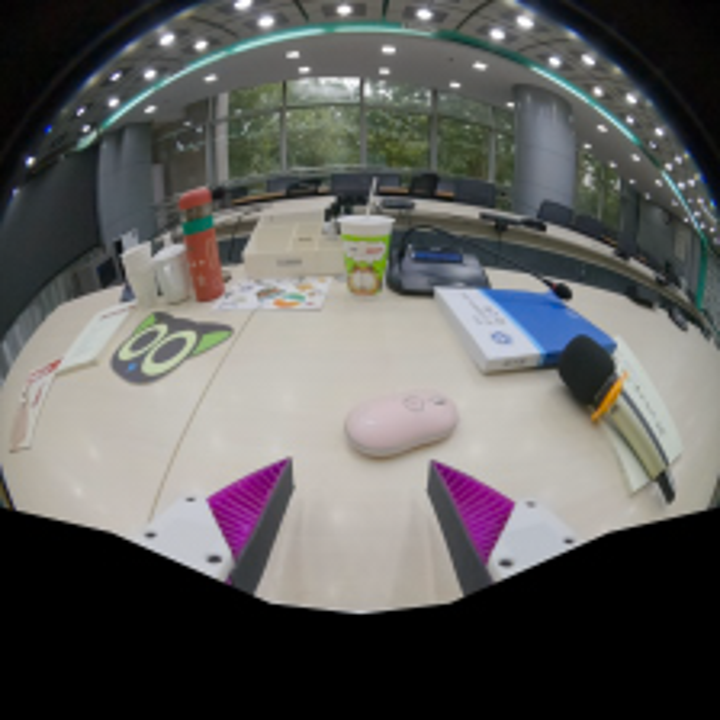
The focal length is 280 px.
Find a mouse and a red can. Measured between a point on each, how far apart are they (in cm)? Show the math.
Mouse: at (396, 422), depth: about 22.8 cm
Red can: at (197, 207), depth: about 37.6 cm
Offset in the image plane: about 44.8 cm
Depth offset = 37.6 - 22.8 = 14.8 cm
Total distance = sqrt(offset in the image plane^2 + depth offset^2) = sqrt(44.8^2 + 14.8^2) = 47.2 cm
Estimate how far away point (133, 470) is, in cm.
19.3
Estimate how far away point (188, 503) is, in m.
0.09
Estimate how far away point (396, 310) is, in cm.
44.5
